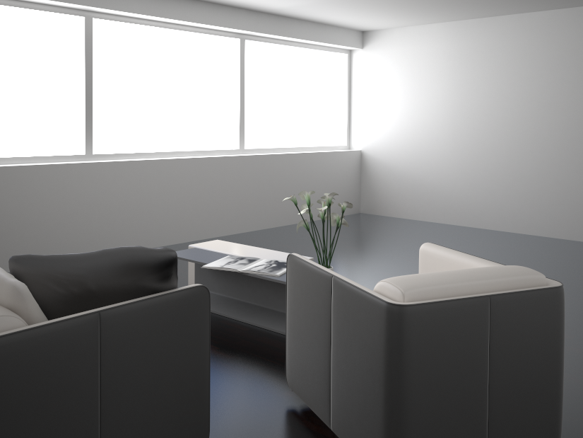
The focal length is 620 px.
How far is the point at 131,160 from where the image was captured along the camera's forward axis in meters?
5.92

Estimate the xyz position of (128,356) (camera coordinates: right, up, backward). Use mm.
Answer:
(-524, -435, -2062)

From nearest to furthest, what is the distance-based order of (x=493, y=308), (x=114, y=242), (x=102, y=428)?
(x=102, y=428), (x=493, y=308), (x=114, y=242)

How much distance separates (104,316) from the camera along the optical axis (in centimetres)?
198

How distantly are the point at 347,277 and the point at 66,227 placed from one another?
2.48m

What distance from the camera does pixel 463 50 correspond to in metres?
7.37

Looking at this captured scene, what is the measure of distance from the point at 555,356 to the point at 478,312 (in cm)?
40

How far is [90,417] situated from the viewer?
1.98 meters

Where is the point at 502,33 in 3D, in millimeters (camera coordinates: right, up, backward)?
(2447, 2134, -7015)

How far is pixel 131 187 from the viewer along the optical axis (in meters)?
5.92

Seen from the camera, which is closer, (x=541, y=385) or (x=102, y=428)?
(x=102, y=428)

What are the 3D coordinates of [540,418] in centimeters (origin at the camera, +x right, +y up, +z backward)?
(89, -71, -234)

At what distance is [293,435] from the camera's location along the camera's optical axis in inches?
103

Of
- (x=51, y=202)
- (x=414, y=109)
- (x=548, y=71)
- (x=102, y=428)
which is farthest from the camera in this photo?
(x=414, y=109)

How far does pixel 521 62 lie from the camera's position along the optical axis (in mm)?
6922

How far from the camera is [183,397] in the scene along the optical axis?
7.44 ft

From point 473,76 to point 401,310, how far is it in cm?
591

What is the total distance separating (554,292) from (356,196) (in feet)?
20.7

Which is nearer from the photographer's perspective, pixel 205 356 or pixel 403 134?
pixel 205 356

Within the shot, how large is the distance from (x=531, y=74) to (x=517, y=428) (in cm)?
546

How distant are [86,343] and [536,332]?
153cm

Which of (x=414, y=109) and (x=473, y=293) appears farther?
(x=414, y=109)

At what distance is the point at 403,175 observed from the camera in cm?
816
